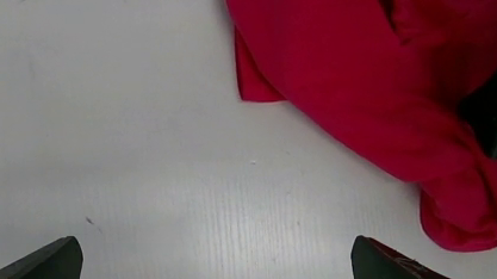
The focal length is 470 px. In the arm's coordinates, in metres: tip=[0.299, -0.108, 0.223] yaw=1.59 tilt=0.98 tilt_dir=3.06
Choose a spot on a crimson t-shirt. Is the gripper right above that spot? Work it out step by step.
Crimson t-shirt: pixel (384, 79)
Going straight down, the gripper lands at: (175, 240)
Offset right in the image ≈ 0.153 m
Offset up in the image ≈ 0.121 m
Image right, in the arm's axes = (cos(yaw), sin(yaw)) = (cos(1.59), sin(1.59)) = (-0.019, 1.000)
Image up, in the arm's axes = (-sin(yaw), cos(yaw)) = (-1.000, -0.019)
Move = offset right * image right + offset up * image up = 0.153 * (-0.019, 1.000) + 0.121 * (-1.000, -0.019) = (-0.124, 0.151) m
Target = tip + move = (0.299, -0.108) + (-0.124, 0.151) = (0.175, 0.043) m
Distance to move = sqrt((-0.124)^2 + 0.151^2) = 0.195 m
Lined up (within 0.02 m)? 0.195 >= 0.02, so no
